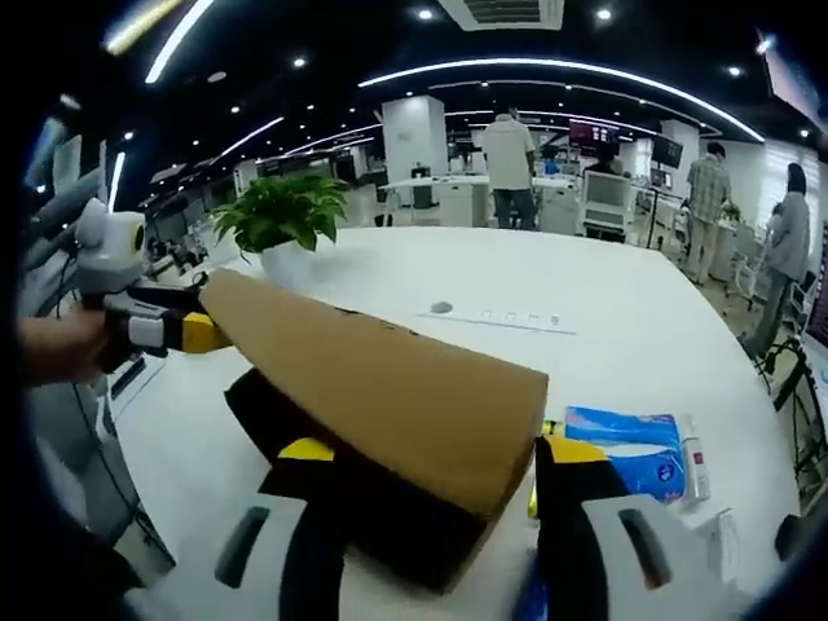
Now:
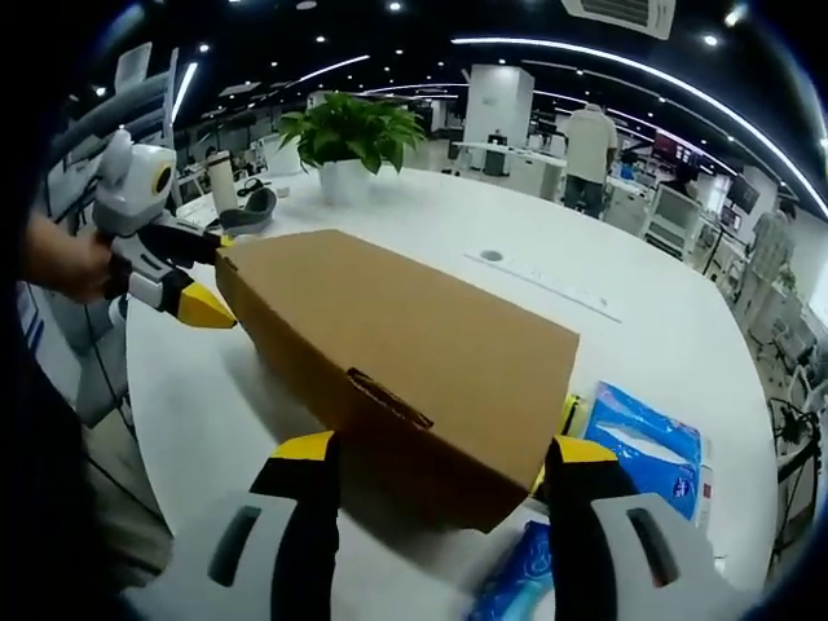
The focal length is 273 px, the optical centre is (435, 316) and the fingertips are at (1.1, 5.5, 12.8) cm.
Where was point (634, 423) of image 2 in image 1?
[606, 435]
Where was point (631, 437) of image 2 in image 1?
[606, 447]
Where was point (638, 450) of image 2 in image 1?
[615, 456]
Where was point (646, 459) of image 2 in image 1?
[624, 461]
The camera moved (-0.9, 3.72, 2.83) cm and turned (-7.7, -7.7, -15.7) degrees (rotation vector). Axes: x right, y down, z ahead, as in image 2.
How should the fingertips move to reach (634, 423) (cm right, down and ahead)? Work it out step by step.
Same point in image 1: (606, 435)
Lens distortion: too large to triangulate
Estimated depth ≈ 15.9 cm
Right of the camera ≈ 15.5 cm
Down from the camera ≈ 8.4 cm
Offset = (right, down, depth) − fingertips = (15.5, 8.4, 15.9) − (1.1, 5.5, 12.8) = (14.4, 2.9, 3.1) cm
Between the fingers? no
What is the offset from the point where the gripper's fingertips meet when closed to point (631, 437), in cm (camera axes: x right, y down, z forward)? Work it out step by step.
Same point in image 1: (606, 447)
Lens distortion: too large to triangulate
Estimated depth ≈ 15.2 cm
Right of the camera ≈ 14.9 cm
Down from the camera ≈ 9.2 cm
Offset = (right, down, depth) − fingertips = (14.9, 9.2, 15.2) − (1.1, 5.5, 12.8) = (13.8, 3.7, 2.4) cm
Between the fingers? no
